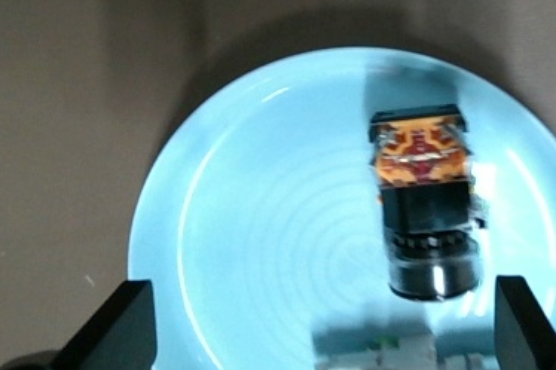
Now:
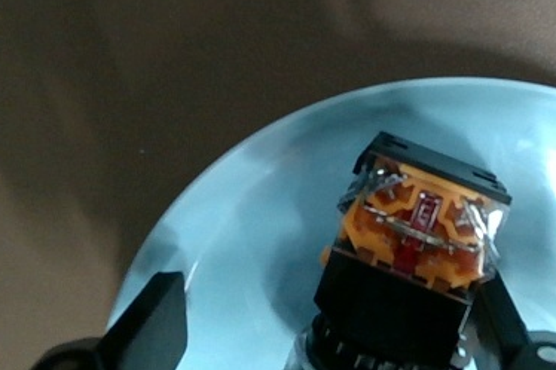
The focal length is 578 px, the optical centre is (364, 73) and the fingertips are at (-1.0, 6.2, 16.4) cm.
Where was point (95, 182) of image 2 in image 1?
[175, 56]
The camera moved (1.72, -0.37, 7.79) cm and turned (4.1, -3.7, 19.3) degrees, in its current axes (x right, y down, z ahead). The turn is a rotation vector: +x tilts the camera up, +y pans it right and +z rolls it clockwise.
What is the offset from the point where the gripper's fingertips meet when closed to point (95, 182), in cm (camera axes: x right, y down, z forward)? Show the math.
Same point in image 1: (175, 56)
Lens distortion: small
Without the rotation = (175, 56) rotated by (-4.1, 3.7, -19.3) degrees = (226, 153)
Shift in x = 226 − 95 = 131 px
Pixels from centre = 226 − 364 = -138 px
Depth = (focal length × move right − pixels from centre × move ahead) / shift = (578 × 1.72 − (-138) × 7.79) / 131 = (994.16 − (-1075.02)) / 131 = 2069.18 / 131 = 15.8 cm
Right of the camera = (x − centre x) × depth / focal length = (95 − 364) × 15.8 / 578 = -7.4 cm
Down from the camera = (y − centre y) × depth / focal length = (182 − 73) × 15.8 / 578 = 3.0 cm
From the fingertips = (right, down, depth) − fingertips = (-7.4, 3.0, 15.8) − (-1.0, 6.2, 16.4) = (-6.4, -3.2, -0.6) cm
Between the fingers? no
